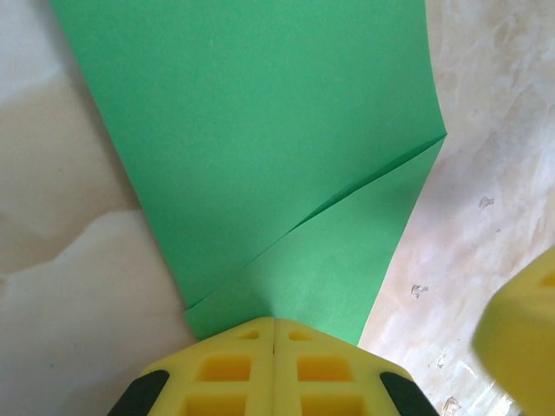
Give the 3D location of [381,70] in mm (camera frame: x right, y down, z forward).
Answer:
(31, -39, 95)

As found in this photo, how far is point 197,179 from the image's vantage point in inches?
2.85

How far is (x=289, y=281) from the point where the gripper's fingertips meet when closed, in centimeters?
1.5

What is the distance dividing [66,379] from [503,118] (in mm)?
173

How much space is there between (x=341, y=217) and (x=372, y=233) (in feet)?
0.056

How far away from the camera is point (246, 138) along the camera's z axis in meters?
0.077

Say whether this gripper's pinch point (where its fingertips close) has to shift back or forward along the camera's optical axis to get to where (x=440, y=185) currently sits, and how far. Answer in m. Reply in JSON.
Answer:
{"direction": "forward", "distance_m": 0.033}

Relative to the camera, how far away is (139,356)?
2.94 inches

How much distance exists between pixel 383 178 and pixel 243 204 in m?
0.050

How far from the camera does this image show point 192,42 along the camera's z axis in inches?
2.57

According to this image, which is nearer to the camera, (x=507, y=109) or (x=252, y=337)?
(x=252, y=337)

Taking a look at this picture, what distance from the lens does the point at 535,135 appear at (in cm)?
16.4

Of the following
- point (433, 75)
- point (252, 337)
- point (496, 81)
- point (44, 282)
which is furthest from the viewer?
point (496, 81)

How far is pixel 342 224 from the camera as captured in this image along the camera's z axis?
0.101 meters

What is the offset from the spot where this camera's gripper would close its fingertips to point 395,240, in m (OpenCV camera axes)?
(0.042, -0.024, 0.024)

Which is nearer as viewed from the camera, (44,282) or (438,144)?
(44,282)

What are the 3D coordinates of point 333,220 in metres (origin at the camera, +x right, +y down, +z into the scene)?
(0.018, 0.003, 0.098)

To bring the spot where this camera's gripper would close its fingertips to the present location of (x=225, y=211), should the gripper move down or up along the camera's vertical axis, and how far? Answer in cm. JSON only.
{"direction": "up", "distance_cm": 3.4}

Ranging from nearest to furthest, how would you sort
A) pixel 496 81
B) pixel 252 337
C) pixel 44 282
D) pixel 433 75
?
pixel 44 282 < pixel 252 337 < pixel 433 75 < pixel 496 81

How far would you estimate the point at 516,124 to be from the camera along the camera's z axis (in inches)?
5.91

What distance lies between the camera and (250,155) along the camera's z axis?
0.257ft

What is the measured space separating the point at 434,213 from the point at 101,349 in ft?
0.382

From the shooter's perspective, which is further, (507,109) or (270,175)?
(507,109)

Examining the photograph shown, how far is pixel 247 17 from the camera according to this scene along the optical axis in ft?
0.230

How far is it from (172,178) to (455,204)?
0.379 feet

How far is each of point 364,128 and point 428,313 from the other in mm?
92

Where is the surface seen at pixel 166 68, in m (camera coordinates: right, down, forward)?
(-0.020, -0.027, 0.063)
